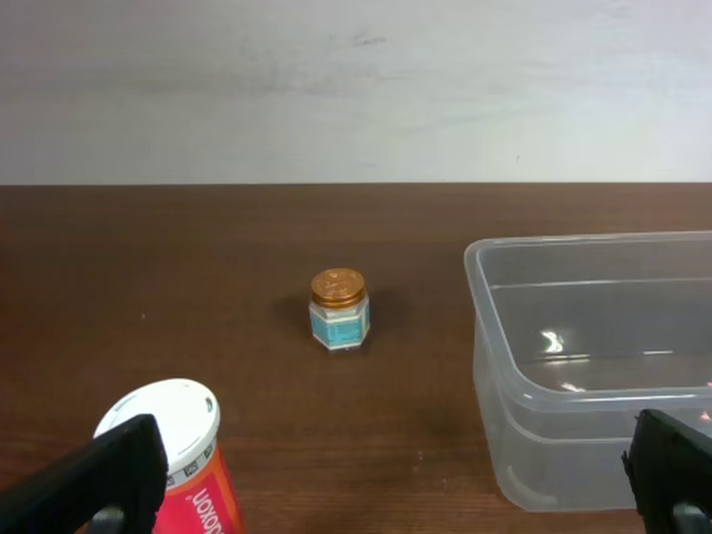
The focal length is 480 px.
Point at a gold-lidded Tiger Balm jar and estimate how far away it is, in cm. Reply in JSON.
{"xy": [338, 310], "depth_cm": 34.0}
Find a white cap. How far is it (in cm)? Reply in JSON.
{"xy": [178, 399], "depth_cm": 16.3}
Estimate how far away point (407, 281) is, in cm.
43.6
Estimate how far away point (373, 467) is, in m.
0.28
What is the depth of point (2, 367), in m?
0.34
